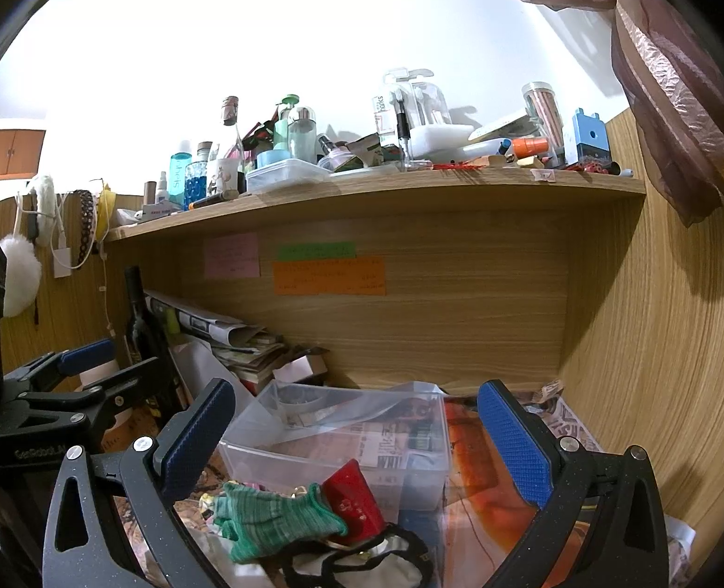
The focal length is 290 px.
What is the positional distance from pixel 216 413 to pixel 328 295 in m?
0.413

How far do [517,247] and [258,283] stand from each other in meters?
0.464

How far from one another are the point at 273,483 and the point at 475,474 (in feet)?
0.811

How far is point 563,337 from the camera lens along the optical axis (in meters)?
0.403

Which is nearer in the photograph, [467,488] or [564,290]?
[467,488]

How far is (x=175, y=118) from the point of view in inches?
20.70

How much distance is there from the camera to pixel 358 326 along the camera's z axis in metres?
0.495

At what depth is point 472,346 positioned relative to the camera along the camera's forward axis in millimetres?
453

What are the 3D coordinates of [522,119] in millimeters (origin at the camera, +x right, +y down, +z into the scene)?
(174, -190, 235)

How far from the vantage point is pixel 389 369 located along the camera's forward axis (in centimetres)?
49.5

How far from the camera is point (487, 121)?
15.57 inches

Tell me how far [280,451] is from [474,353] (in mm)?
344

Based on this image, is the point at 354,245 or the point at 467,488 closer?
the point at 467,488

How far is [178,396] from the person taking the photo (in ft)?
1.235

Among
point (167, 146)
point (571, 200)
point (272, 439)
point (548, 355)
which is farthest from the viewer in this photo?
point (167, 146)

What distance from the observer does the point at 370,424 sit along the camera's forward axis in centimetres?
42.1

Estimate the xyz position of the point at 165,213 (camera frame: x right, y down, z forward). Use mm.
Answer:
(-302, -128, 359)

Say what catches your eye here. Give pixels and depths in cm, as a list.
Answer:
- red pouch [357, 499]: 21.8 cm
